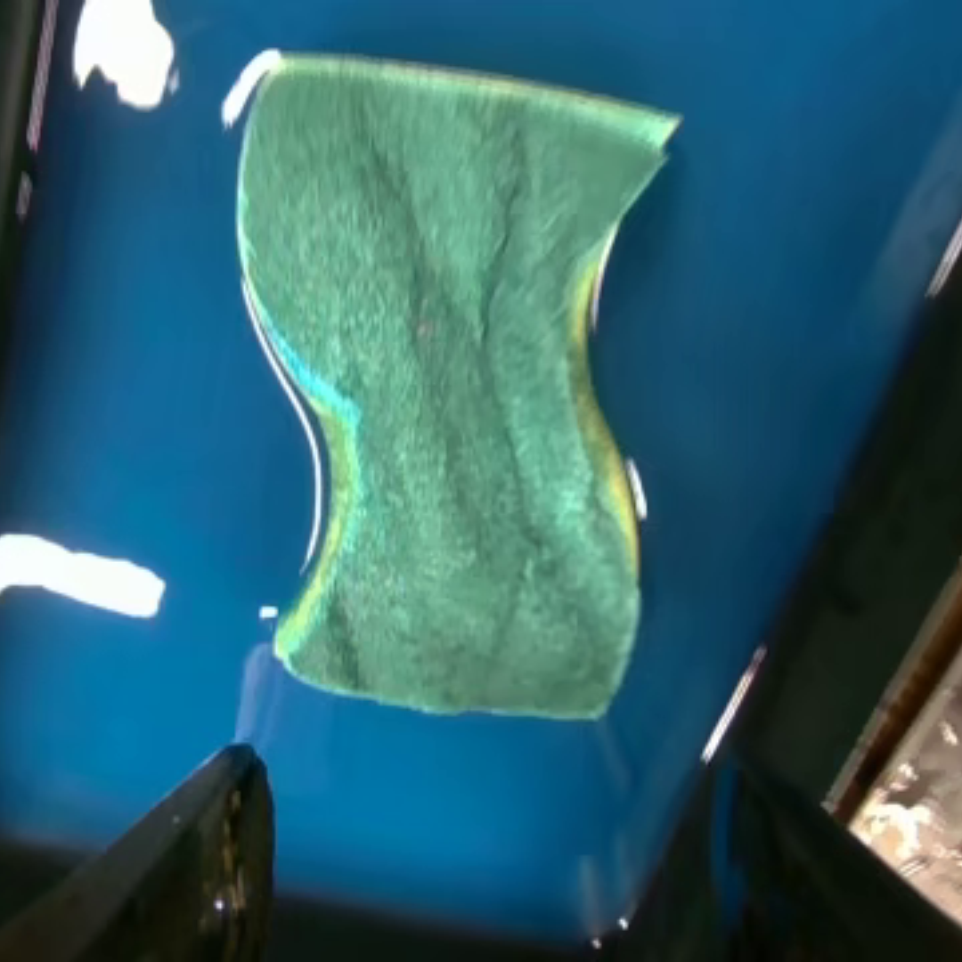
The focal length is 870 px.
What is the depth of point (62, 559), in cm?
18.7
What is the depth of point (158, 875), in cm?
7.0
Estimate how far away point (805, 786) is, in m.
0.184
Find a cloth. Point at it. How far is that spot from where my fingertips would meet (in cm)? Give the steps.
Where the fingertips would meet: pixel (484, 789), depth ~ 9.5 cm
Cloth: pixel (452, 402), depth ~ 15.0 cm
Forward = object depth - fingertip depth = 15.0 - 9.5 = 5.5 cm
Right of the fingertips ~ -0.6 cm
Down from the fingertips ~ -4.8 cm
Straight-line distance = sqrt(forward**2 + right**2 + down**2) = sqrt(5.5**2 + (-0.6)**2 + (-4.8)**2) = 7.3 cm
